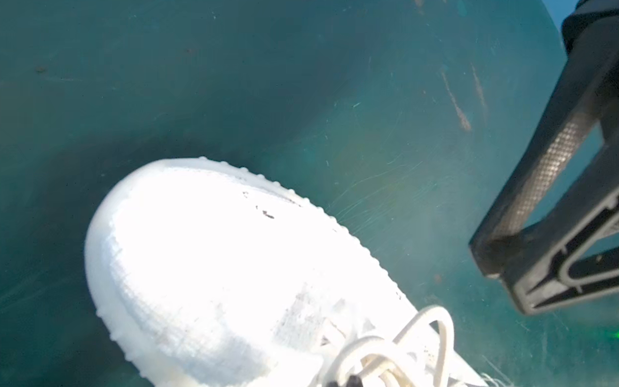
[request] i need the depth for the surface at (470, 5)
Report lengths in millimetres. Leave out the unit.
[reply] 330
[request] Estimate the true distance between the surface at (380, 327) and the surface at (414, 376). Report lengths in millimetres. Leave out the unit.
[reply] 31
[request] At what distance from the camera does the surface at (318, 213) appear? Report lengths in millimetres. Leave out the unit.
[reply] 149
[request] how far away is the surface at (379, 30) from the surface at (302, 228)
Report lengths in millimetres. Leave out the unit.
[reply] 175
